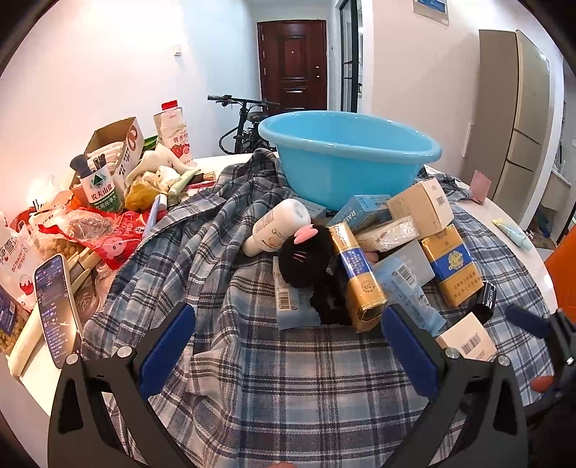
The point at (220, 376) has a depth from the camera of 134 mm.
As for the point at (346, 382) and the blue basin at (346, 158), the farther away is the blue basin at (346, 158).
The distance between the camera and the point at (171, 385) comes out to 139 mm.
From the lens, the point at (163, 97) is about 889 mm away.
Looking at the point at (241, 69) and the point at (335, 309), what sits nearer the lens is the point at (335, 309).
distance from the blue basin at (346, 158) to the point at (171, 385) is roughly 286 mm
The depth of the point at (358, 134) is 429 mm.
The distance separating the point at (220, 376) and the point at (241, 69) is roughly 3011 mm.
